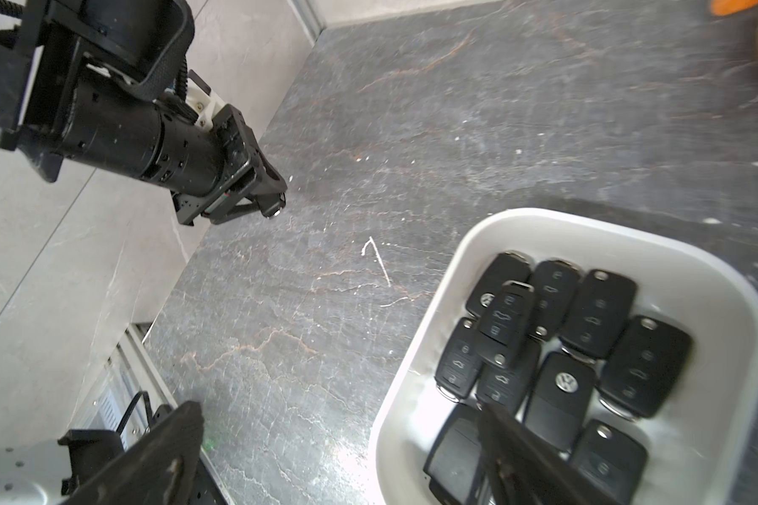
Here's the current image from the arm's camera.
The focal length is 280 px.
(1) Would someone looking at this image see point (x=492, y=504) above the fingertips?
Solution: No.
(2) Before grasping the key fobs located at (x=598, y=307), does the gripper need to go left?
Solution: no
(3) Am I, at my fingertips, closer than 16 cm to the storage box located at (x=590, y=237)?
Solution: no
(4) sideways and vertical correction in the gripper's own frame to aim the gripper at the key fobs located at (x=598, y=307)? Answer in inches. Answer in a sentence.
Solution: Move the gripper 7.7 in to the right and 1.8 in down.
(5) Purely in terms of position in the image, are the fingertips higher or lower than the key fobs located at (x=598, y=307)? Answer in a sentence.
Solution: In the image, the fingertips appear lower than the key fobs located at (x=598, y=307).
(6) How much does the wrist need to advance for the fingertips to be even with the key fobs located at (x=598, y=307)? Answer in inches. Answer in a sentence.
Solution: The gripper's remaining advance to be level with the key fobs located at (x=598, y=307) is 4.6 in.
